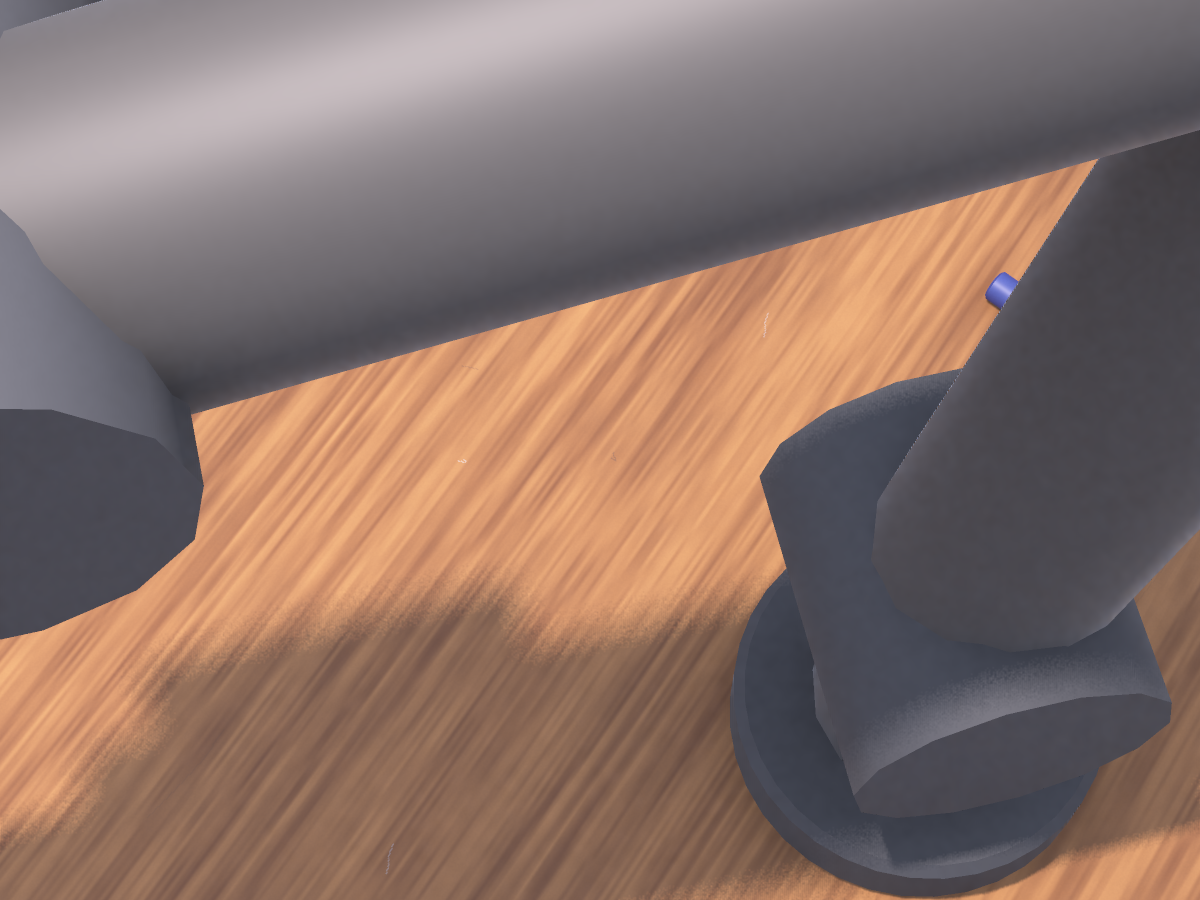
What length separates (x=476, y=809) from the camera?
0.872 meters

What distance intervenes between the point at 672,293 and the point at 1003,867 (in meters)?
0.286

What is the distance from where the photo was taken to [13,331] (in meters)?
0.400

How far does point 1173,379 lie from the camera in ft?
1.830

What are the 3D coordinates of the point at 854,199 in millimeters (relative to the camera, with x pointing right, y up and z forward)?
(48, 47, 424)

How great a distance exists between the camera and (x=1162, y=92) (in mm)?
415

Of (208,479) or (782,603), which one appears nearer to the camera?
(782,603)

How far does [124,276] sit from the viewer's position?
414 mm

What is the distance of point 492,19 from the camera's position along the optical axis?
15.92 inches

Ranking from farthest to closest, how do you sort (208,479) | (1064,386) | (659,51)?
(208,479)
(1064,386)
(659,51)

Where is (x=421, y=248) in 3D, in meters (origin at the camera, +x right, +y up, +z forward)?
(-0.033, 0.037, 0.415)

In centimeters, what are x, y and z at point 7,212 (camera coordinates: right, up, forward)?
(-10.9, 4.4, 41.1)

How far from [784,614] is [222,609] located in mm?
227

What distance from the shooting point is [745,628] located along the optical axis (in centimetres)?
87.1

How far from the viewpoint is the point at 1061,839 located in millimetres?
867

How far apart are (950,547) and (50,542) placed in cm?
31.5

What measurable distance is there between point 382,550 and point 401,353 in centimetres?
47.6

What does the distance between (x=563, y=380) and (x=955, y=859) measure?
263mm

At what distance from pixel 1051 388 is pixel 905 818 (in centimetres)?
28.6

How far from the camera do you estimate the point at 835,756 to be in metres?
0.845

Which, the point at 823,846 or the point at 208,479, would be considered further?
the point at 208,479

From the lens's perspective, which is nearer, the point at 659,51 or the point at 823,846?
the point at 659,51

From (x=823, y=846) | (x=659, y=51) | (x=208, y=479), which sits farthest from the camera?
(x=208, y=479)
